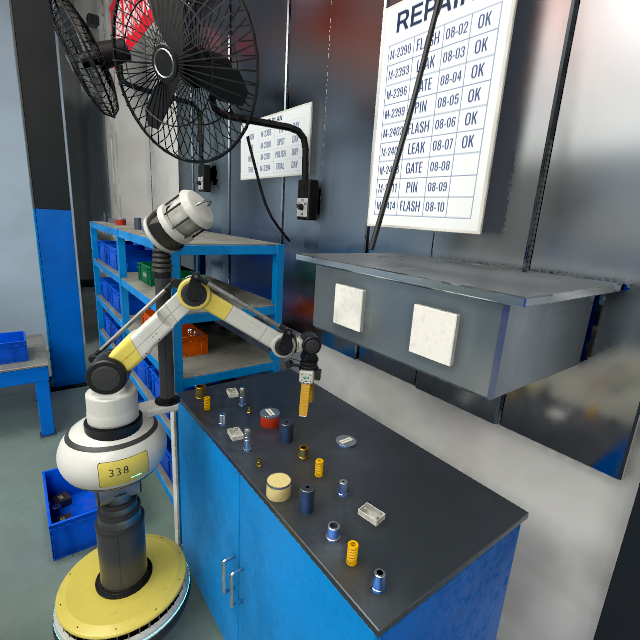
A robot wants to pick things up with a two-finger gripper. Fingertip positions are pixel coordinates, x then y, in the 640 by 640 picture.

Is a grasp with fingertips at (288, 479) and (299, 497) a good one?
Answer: No

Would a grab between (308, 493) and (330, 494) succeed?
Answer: No

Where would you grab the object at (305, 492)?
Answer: [[295, 496], [318, 497]]

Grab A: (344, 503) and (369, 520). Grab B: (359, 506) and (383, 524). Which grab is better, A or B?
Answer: B

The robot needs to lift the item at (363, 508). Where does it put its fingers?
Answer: [[368, 526], [383, 510]]

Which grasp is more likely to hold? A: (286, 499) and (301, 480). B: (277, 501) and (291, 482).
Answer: B

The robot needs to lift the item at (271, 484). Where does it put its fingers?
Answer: [[262, 489], [293, 489]]

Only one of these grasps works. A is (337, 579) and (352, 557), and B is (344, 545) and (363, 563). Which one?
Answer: B

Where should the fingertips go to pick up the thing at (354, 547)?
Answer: [[342, 553], [362, 557]]

